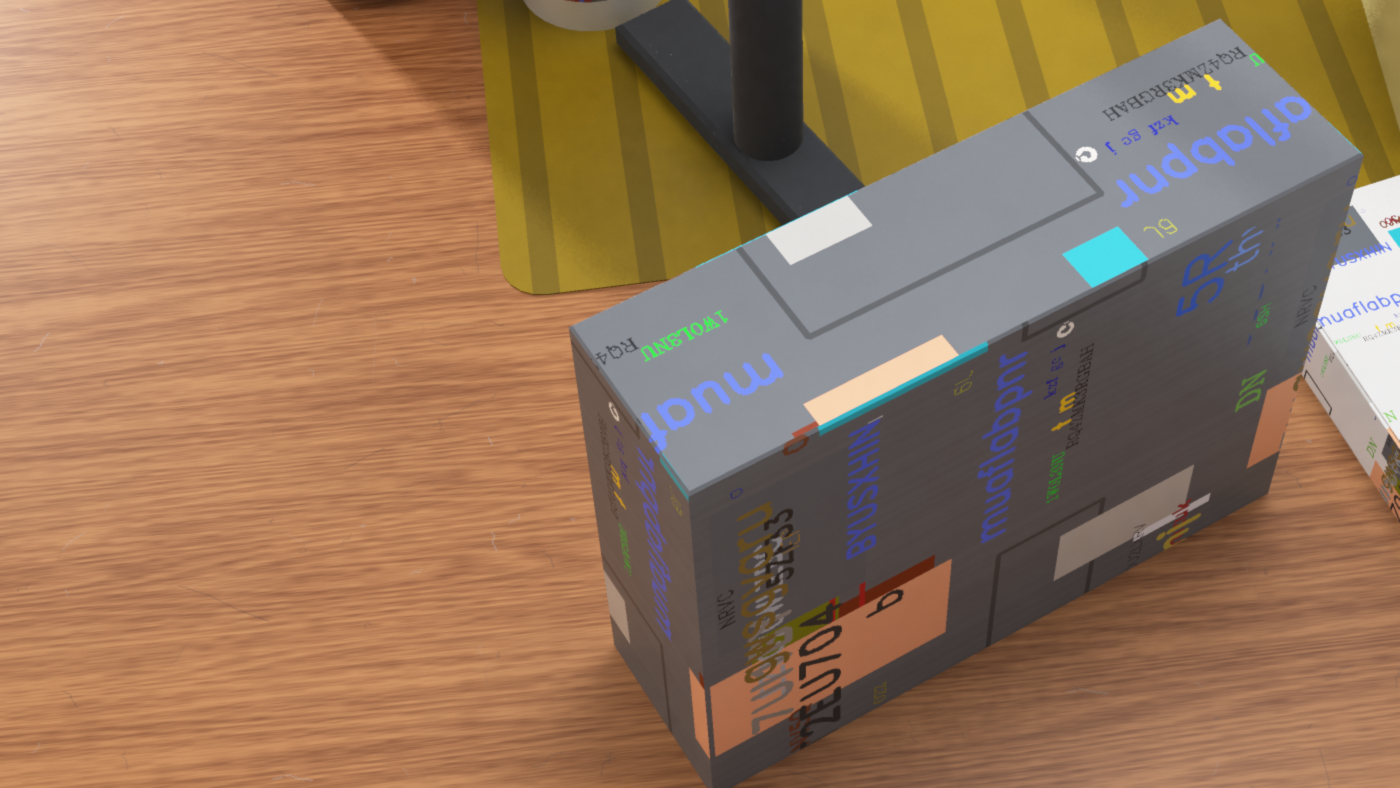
Which one is closer up, the spot at pixel (660, 277) or the box located at (956, 396)?
Answer: The box located at (956, 396).
Depth of the spot at pixel (1048, 377) from the viewer? (Unit: centimetres)
Answer: 58.9cm.
Estimate the camera's range to the spot at pixel (637, 331). (Unit: centimetres)
Answer: 56.7cm.
Work out whether the spot at pixel (719, 532) or the spot at pixel (377, 556) is the more distant one.
Answer: The spot at pixel (377, 556).
Find the distance between the spot at pixel (760, 446) and the camera. (Unit: centimetres)
Answer: 54.5cm.
What is the distance between the camera and the spot at pixel (225, 454)? (Unit: centimetres)
Answer: 74.7cm.
